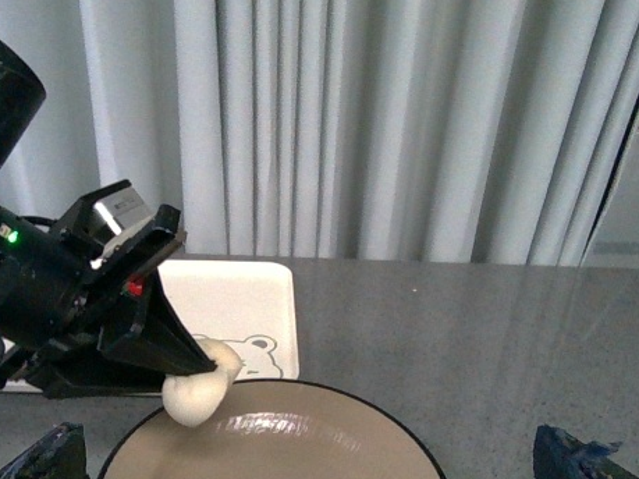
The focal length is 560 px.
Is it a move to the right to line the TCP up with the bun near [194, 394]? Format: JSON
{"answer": false}
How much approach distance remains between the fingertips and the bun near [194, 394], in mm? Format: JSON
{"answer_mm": 200}
